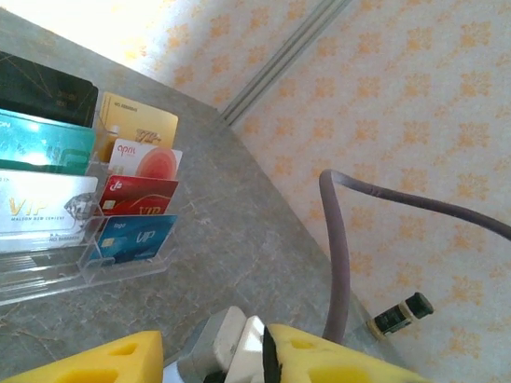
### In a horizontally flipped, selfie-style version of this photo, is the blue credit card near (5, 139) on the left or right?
right

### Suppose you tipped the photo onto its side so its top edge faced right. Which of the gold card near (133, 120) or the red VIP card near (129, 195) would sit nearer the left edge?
the red VIP card

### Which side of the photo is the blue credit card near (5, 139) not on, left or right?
right

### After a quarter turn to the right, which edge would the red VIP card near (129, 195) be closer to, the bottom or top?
top

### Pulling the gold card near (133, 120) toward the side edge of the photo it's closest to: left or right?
left

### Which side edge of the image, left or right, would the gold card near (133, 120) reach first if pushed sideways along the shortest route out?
left

